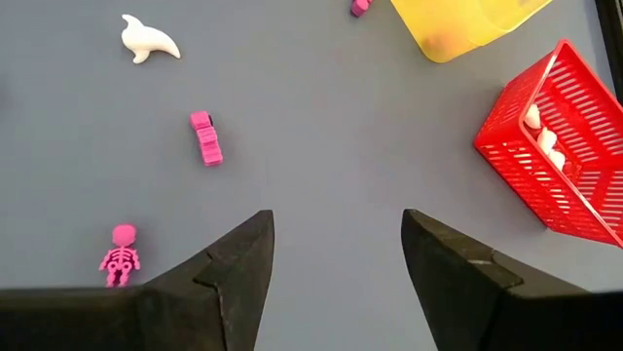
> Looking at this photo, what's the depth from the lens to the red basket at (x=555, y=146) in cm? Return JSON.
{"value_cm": 32.3}
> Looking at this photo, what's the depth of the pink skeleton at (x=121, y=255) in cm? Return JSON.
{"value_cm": 16.7}
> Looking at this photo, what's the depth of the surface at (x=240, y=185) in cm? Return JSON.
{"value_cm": 20.7}
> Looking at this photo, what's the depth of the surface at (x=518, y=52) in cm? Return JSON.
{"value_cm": 33.0}
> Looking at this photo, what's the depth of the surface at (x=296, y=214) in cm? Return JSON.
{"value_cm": 21.7}
